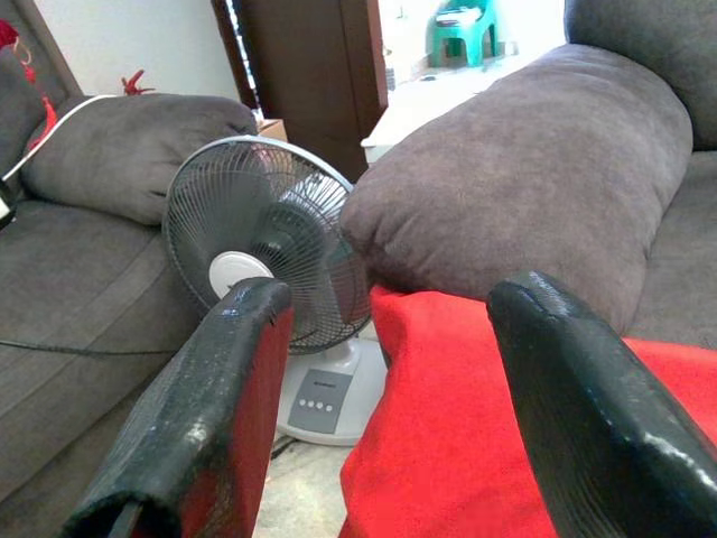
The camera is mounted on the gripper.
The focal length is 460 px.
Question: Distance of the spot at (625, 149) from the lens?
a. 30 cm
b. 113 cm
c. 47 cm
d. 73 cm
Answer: c

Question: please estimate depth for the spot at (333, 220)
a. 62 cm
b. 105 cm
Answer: a

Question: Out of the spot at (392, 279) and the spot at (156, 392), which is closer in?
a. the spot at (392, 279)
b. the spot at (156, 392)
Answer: b

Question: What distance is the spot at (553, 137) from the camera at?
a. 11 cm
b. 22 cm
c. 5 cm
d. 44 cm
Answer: d

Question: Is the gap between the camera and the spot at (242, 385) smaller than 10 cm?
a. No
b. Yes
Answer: b

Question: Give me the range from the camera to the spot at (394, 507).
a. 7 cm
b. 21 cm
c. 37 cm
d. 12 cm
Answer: c

